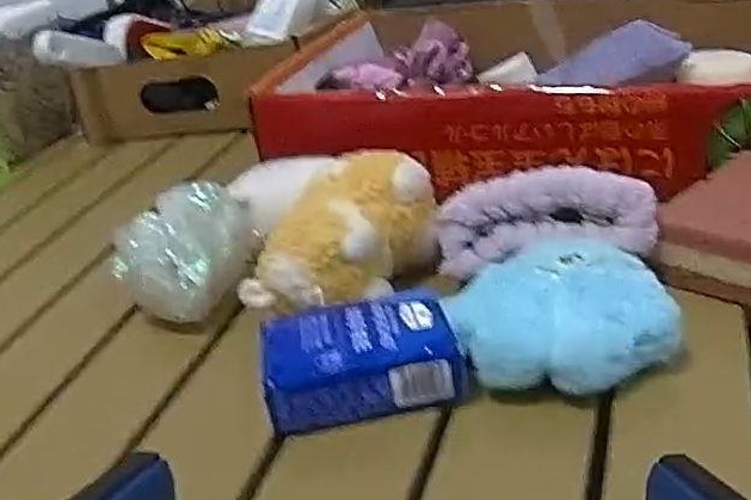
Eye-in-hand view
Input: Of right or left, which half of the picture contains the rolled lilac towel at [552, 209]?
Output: Right.
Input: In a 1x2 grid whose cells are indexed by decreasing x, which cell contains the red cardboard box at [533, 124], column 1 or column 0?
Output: Column 0.
